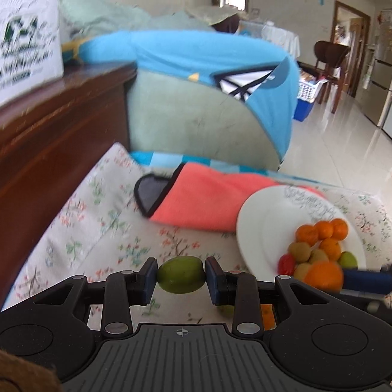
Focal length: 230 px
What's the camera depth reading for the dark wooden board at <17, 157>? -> The dark wooden board at <17, 157> appears at a camera distance of 17.1 cm.
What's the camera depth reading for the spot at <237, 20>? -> The spot at <237, 20> appears at a camera distance of 155.2 cm.
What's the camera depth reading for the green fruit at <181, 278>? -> The green fruit at <181, 278> appears at a camera distance of 13.3 cm.
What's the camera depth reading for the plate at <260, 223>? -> The plate at <260, 223> appears at a camera distance of 29.1 cm.
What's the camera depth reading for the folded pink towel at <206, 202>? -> The folded pink towel at <206, 202> appears at a camera distance of 29.9 cm.
